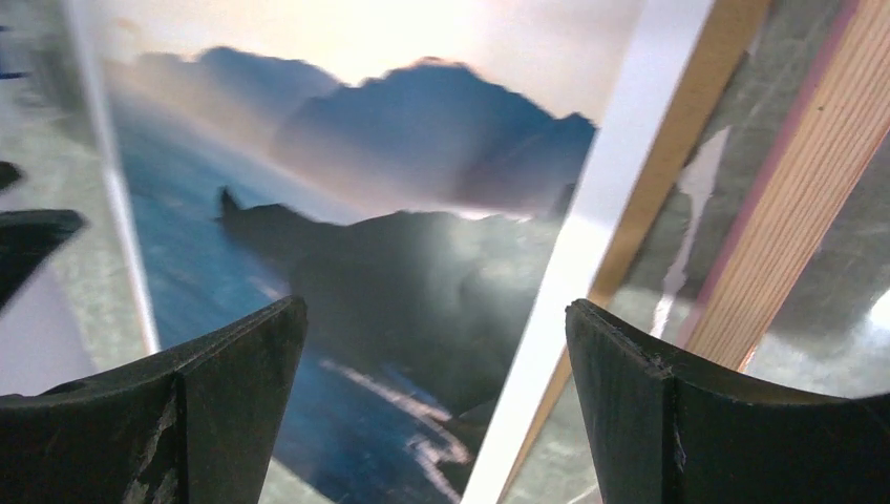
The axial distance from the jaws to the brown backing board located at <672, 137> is 1 inch.
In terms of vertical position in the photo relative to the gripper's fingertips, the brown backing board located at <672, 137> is further up.
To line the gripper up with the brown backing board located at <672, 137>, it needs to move 3 inches to the right.
